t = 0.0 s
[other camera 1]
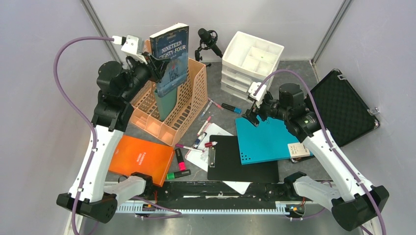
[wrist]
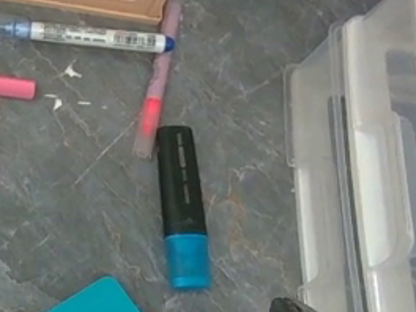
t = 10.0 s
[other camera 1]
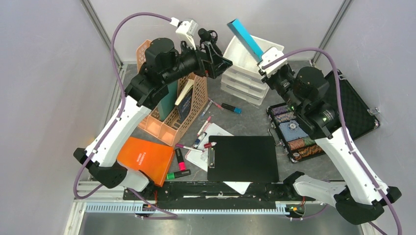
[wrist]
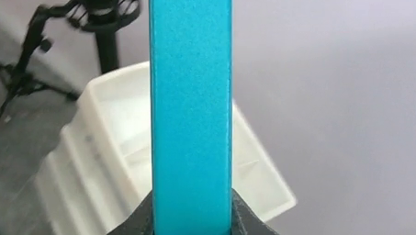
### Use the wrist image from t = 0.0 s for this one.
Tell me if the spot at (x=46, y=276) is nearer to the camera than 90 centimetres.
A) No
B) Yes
B) Yes

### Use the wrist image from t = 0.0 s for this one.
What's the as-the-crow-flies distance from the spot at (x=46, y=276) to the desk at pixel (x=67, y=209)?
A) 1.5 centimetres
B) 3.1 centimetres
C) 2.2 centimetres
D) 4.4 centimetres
D) 4.4 centimetres

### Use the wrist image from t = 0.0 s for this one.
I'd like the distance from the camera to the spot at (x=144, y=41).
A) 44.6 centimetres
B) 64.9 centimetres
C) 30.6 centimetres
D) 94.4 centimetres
A) 44.6 centimetres

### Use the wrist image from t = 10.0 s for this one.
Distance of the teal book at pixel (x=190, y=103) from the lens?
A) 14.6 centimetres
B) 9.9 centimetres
B) 9.9 centimetres

